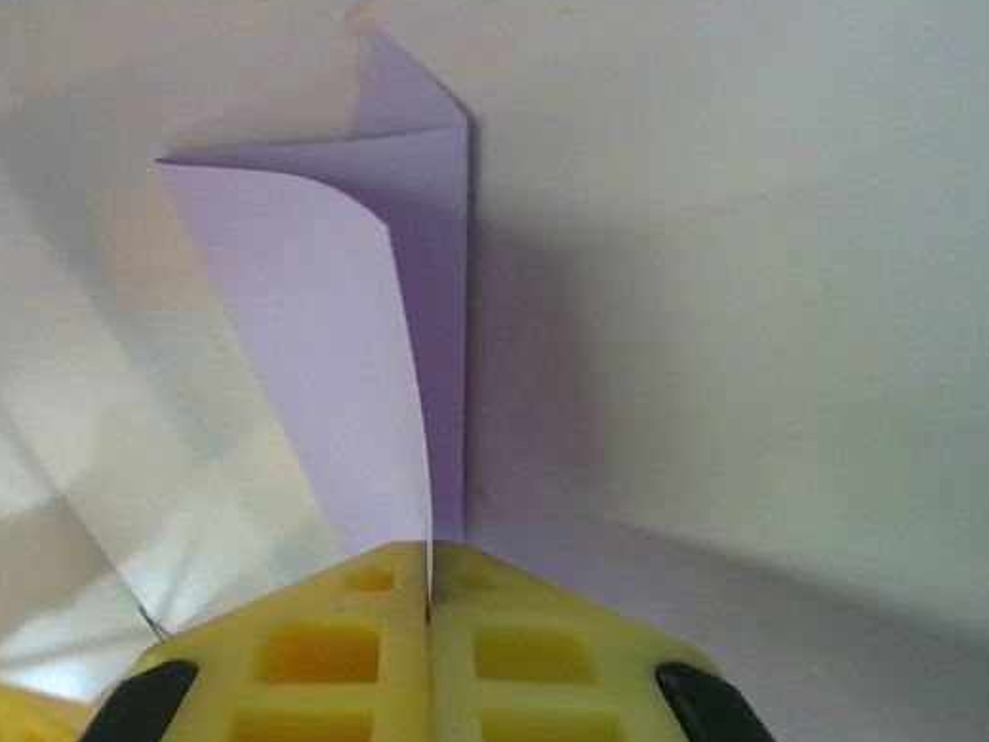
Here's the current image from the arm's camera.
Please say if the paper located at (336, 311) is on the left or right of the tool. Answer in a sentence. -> The paper located at (336, 311) is positioned to the gripper's left.
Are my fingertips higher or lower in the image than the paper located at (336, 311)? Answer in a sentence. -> The fingertips are lower in the image.
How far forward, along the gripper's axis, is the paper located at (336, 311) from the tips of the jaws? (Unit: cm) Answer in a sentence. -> Along where the gripper points, the separation between its tips and the paper located at (336, 311) is 4.1 cm.
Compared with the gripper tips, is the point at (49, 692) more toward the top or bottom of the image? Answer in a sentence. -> The point at (49, 692) is closer to the bottom edge than the gripper tips.
